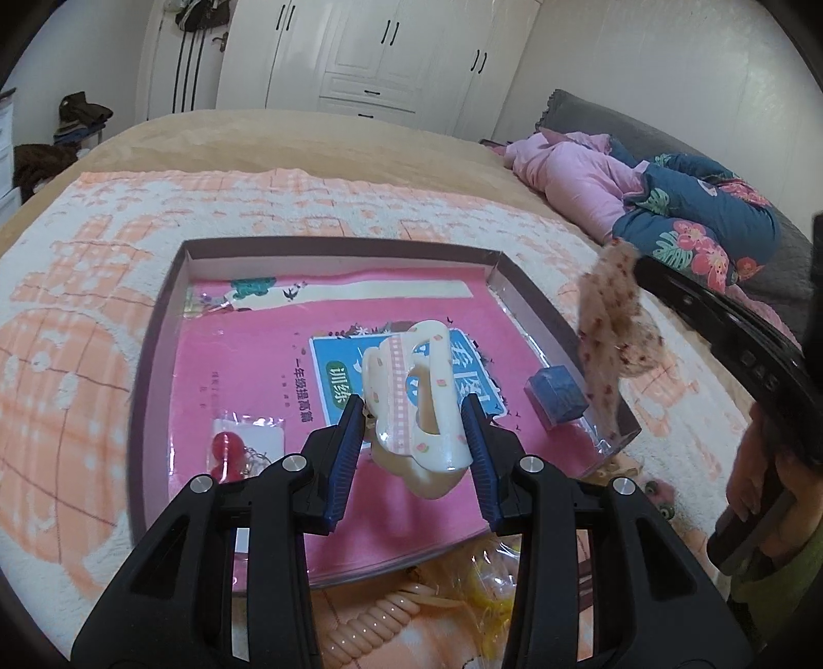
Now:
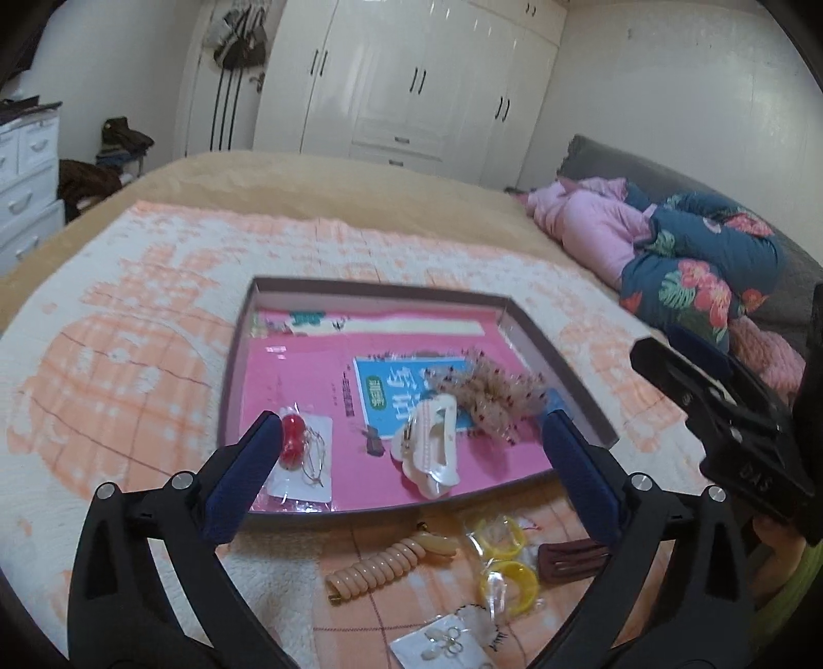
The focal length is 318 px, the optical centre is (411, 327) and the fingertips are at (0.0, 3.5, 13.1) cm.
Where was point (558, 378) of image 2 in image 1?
[563, 349]
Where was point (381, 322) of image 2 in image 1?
[346, 287]
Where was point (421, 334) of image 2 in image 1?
[395, 299]
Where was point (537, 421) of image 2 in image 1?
[543, 405]
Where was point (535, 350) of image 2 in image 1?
[534, 315]
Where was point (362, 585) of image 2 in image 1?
[342, 657]
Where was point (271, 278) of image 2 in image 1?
[207, 240]
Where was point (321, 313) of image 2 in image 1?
[270, 280]
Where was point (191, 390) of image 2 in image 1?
[112, 399]
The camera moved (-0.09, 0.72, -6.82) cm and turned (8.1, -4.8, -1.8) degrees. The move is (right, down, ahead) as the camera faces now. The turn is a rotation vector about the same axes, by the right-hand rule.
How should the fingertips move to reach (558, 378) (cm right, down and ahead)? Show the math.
Match in image 1: (563, 349)
Lens distortion: small
With the camera's turn undone = (563, 349) rotated by (-8.1, 4.8, 1.8) degrees = (599, 403)
Shift in x = 599 − 558 = 41 px
Pixels from centre = 599 − 411 = 188 px
Depth = (focal length × move right − pixels from centre × move ahead) ÷ shift = (318 × (-0.09) − 188 × (-6.82)) ÷ 41 = (-28.62 − (-1282.16)) ÷ 41 = 1253.54 ÷ 41 = 30.6 cm
Right of the camera ≈ 15.5 cm
Down from the camera ≈ 5.3 cm
Offset = (right, down, depth) − fingertips = (15.5, 5.3, 30.6) − (0.0, 3.5, 13.1) = (15.5, 1.8, 17.5) cm
Between the fingers? no
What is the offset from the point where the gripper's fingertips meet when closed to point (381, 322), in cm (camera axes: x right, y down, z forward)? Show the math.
Match in image 1: (346, 287)
Lens distortion: small
With the camera's turn undone = (346, 287) rotated by (-8.1, 4.8, 1.8) degrees = (374, 331)
Shift in y = 331 − 322 = 9 px, too small to triangulate
Depth ≈ 33.2 cm
Right of the camera = (x − centre x) × depth ÷ focal length = (381 − 411) × 33.2 ÷ 318 = -3.1 cm
Down from the camera = (y − centre y) × depth ÷ focal length = (322 − 327) × 33.2 ÷ 318 = -0.5 cm
Offset = (right, down, depth) − fingertips = (-3.1, -0.5, 33.2) − (0.0, 3.5, 13.1) = (-3.1, -4.0, 20.1) cm
Between the fingers? no
